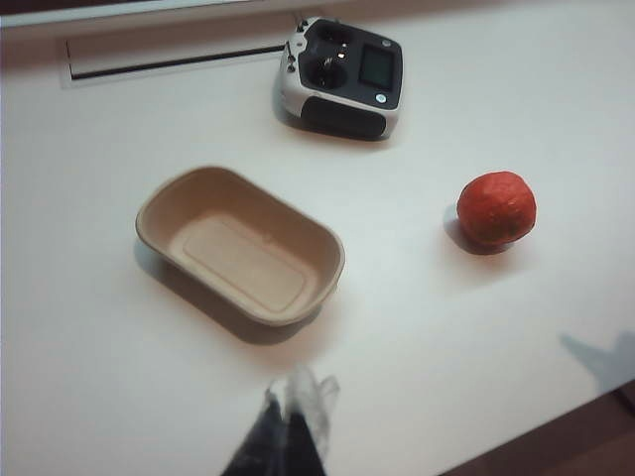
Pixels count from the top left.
Q: What forward distance along the gripper's pointing direction separates the fingertips from the orange located at 495,208?
A: around 32.8 cm
Q: How far is the lunchbox located at 243,261 from where the fingertips are?
A: around 35.3 cm
Q: What's the sideways correction so the jaws line up with the orange located at 495,208?
A: right by 16.8 cm
